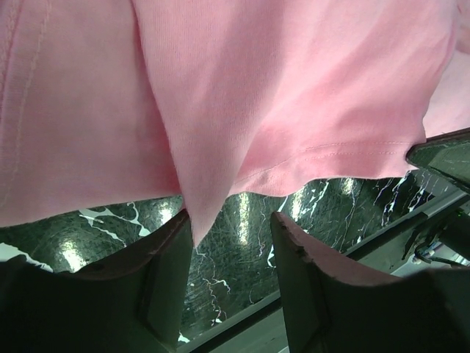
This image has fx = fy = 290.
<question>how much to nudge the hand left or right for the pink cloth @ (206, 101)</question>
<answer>0.4 inches to the left</answer>
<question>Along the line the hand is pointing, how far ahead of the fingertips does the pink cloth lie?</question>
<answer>about 1.0 inches</answer>
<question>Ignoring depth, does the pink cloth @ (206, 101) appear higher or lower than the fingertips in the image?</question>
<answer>higher</answer>
